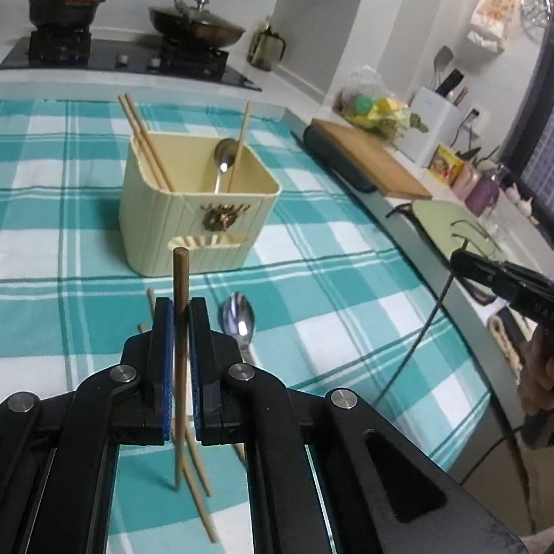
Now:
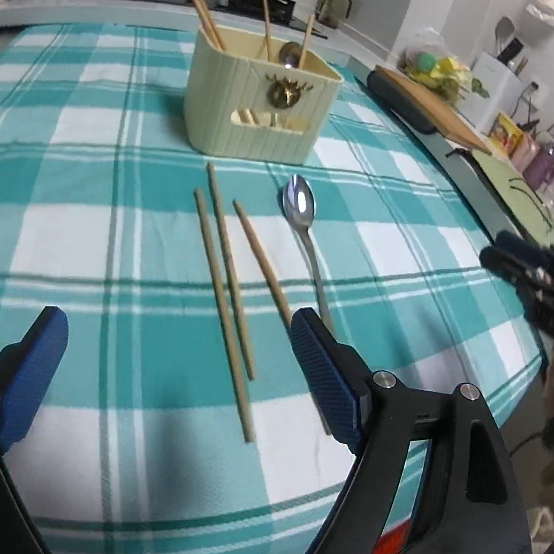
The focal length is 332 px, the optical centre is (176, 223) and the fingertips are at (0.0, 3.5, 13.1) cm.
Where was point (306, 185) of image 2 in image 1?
[247, 303]
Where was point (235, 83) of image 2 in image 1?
[170, 217]
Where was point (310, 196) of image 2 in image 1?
[250, 314]
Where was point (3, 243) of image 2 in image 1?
out of view
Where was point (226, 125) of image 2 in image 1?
[163, 251]
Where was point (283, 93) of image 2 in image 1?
[219, 218]
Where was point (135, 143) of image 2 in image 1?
[75, 273]
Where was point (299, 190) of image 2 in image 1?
[240, 317]
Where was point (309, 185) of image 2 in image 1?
[248, 300]
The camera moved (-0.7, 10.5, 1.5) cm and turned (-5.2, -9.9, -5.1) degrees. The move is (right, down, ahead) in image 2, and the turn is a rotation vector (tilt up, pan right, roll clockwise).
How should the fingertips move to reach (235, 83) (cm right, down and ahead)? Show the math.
Match in image 1: (170, 217)
Lens distortion: too large to triangulate
Depth ≈ 30.3 cm
Right of the camera ≈ 5.7 cm
Down from the camera ≈ -13.8 cm
From the fingertips = (right, down, depth) − fingertips = (5.7, -13.8, 30.3) − (0.0, 3.5, 13.1) = (5.7, -17.3, 17.2) cm
Between the fingers? no
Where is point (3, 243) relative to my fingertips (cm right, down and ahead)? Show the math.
Match in image 1: out of view, so can't triangulate
Depth ≈ 24.5 cm
Right of the camera ≈ -14.2 cm
Down from the camera ≈ 1.7 cm
From the fingertips = (right, down, depth) − fingertips = (-14.2, 1.7, 24.5) − (0.0, 3.5, 13.1) = (-14.2, -1.8, 11.4) cm
Between the fingers? no
